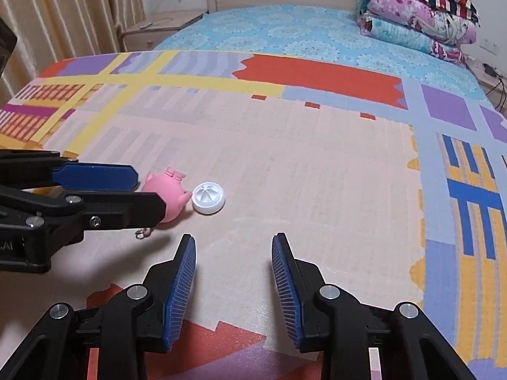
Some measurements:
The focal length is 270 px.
[request] narrower than 37 millimeters, the cap? Yes or no? (Use "n/a" if it's out of view.)
[reply] yes
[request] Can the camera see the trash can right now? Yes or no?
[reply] no
